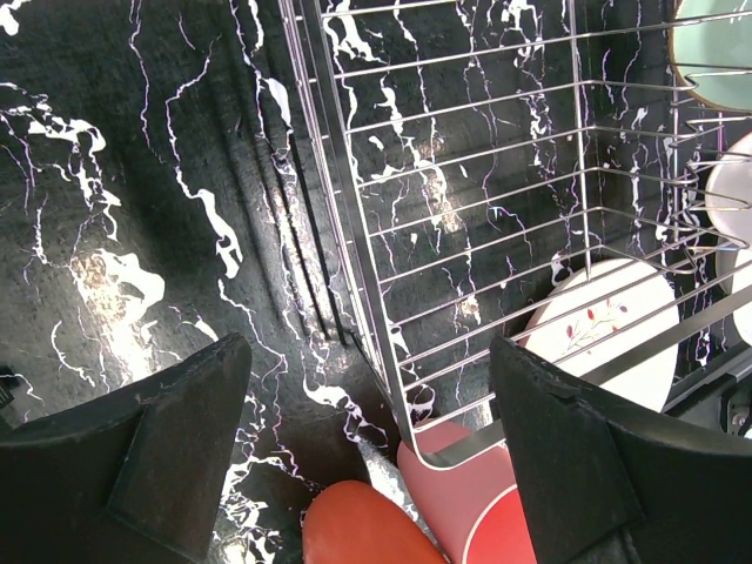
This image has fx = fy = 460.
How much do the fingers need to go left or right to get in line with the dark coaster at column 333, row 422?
dark coaster not visible
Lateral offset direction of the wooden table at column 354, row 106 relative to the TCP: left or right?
not in view
